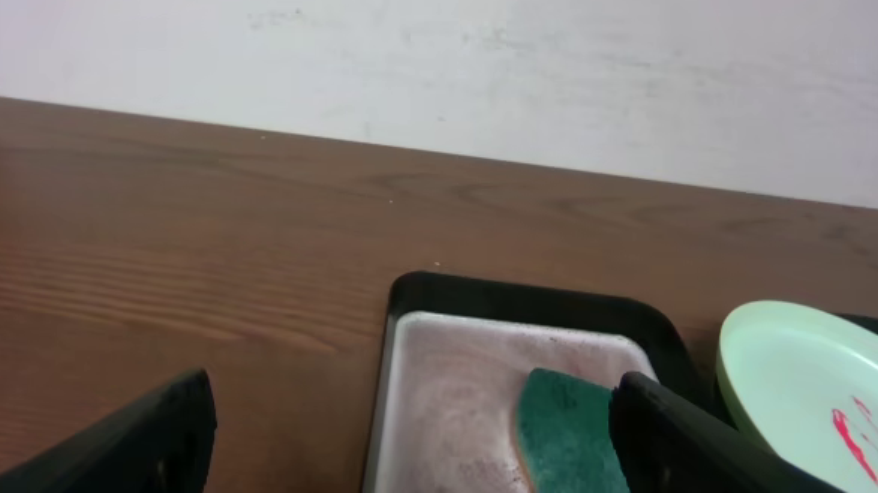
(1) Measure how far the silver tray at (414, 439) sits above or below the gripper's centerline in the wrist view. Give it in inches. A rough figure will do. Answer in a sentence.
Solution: I'd say 6 inches down.
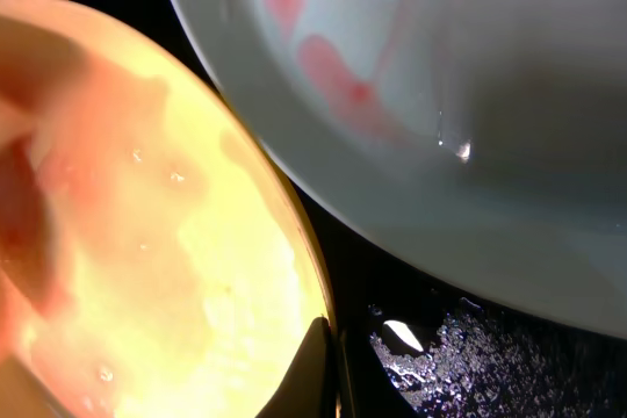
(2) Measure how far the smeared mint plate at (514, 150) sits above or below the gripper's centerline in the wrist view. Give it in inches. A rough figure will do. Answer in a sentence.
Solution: I'd say 2 inches up.
